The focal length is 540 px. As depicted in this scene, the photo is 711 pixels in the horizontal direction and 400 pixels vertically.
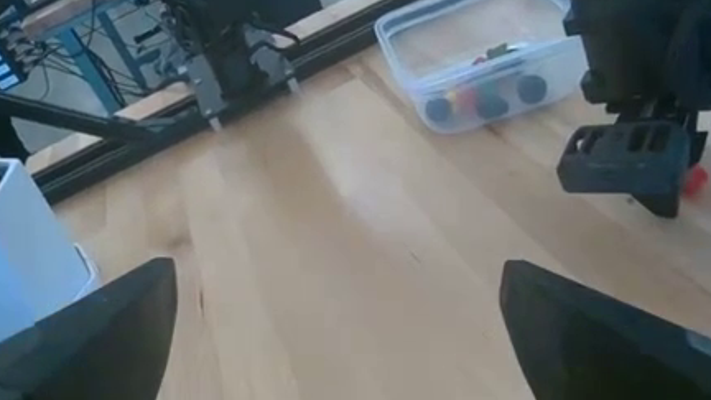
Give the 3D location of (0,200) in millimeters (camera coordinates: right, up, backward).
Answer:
(-269, 0, -375)

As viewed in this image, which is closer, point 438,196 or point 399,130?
point 438,196

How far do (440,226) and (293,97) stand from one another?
12.13 inches

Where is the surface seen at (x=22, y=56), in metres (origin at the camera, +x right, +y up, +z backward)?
(-1.286, 0.555, -1.915)

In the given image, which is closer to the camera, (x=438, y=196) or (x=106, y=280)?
(x=438, y=196)

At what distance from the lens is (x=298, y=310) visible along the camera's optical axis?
0.394m

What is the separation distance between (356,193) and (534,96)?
0.570 feet

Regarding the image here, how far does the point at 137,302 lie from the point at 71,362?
19 millimetres

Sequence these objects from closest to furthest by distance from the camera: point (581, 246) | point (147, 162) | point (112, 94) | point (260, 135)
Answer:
point (581, 246) → point (260, 135) → point (147, 162) → point (112, 94)

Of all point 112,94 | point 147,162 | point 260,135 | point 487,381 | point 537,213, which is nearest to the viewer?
point 487,381

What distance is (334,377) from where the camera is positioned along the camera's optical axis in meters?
0.343

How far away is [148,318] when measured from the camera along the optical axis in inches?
3.41

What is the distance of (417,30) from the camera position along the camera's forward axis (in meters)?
0.579

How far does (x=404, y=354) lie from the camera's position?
1.121 ft

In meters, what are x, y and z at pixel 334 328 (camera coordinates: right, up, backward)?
(-0.015, -0.090, -0.373)

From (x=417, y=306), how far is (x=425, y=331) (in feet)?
0.069

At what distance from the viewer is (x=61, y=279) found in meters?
0.431

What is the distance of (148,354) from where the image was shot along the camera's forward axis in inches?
3.41

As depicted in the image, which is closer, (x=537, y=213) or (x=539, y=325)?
(x=539, y=325)

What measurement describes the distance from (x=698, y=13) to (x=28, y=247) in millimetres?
465

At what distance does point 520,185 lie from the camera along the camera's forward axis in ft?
1.391

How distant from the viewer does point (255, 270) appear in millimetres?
440

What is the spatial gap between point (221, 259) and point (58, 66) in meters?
1.995
